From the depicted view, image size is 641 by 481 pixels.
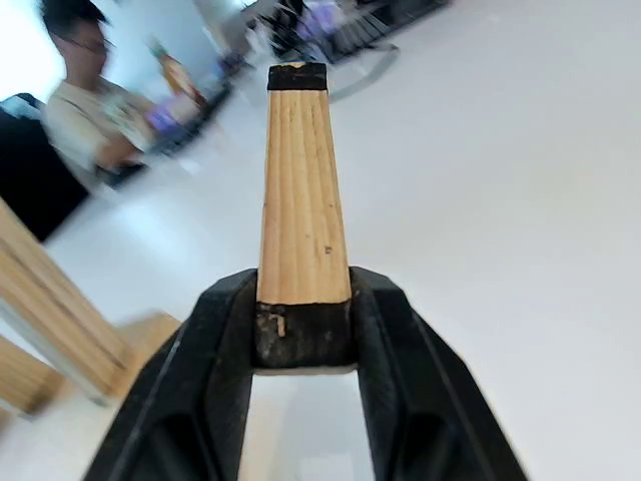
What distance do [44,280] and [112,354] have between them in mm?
59

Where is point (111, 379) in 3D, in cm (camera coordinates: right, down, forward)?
(-12.4, 7.5, 18.8)

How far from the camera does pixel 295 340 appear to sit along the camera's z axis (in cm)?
8.1

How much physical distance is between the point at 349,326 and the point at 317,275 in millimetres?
17

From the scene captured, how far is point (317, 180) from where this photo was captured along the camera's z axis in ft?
0.358

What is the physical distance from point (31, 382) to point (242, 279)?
25.1cm

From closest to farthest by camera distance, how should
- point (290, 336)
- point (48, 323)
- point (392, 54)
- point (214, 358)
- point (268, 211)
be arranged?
point (214, 358), point (290, 336), point (268, 211), point (48, 323), point (392, 54)

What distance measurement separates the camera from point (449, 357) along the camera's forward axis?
0.062 metres

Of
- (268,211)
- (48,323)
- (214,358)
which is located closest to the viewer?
(214,358)

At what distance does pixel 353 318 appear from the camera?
0.271ft

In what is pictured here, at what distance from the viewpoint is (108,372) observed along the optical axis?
0.186m

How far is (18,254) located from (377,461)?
19.1 cm

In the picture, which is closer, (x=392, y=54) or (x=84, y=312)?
(x=84, y=312)

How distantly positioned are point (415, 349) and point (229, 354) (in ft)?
0.130

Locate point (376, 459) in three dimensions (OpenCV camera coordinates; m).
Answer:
(0.014, 0.045, 0.068)

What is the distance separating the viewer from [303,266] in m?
0.091

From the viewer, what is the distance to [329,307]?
0.084 m

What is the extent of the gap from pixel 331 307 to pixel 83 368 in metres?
0.174

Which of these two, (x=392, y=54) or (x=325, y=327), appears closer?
(x=325, y=327)

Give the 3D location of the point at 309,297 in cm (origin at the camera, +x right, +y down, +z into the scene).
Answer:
(-0.1, 1.1, 8.5)

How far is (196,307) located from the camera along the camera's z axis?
7.3 centimetres

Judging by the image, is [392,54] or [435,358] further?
[392,54]

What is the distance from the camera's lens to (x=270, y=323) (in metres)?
0.084
